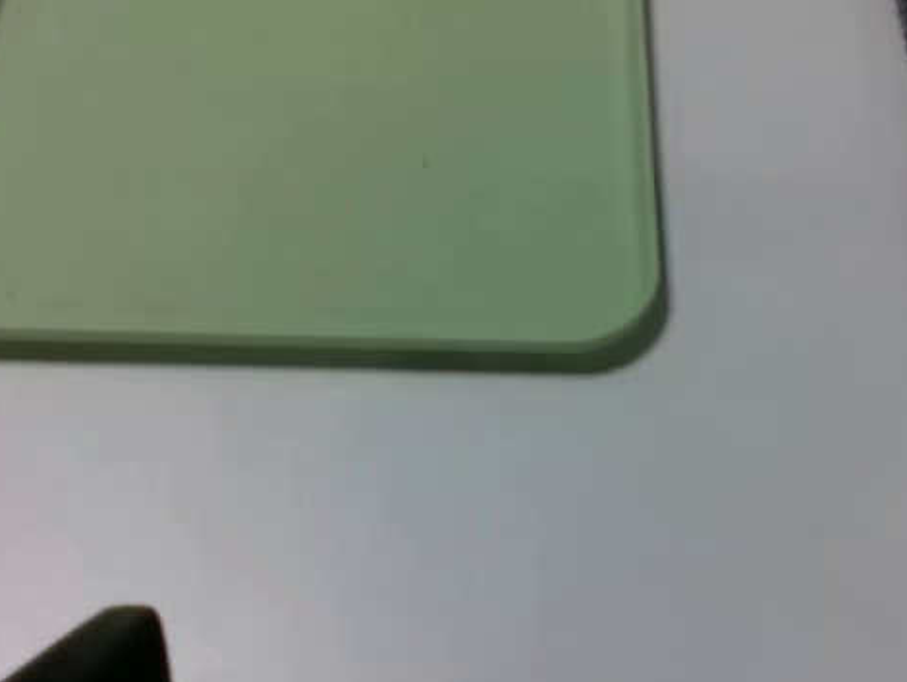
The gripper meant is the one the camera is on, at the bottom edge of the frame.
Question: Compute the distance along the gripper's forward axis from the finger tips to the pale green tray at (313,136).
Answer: about 28.0 cm

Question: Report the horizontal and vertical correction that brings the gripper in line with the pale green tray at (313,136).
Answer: left 8.4 cm / up 0.4 cm

